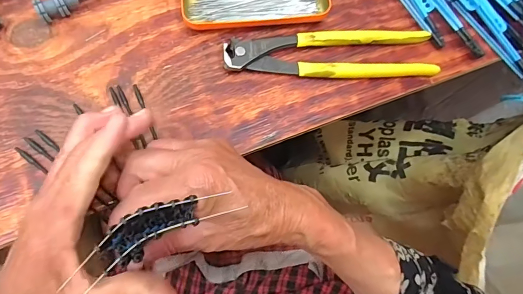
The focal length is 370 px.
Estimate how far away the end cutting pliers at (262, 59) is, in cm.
35.2
